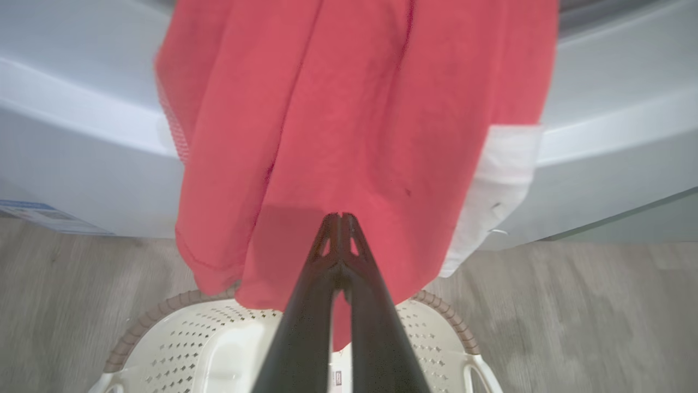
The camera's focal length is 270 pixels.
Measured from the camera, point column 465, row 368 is 0.228 meters away.
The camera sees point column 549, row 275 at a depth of 0.441 meters.
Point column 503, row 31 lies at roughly 0.085 meters from the camera.
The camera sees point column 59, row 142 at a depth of 0.139 meters.
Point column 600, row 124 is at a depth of 0.144 meters.
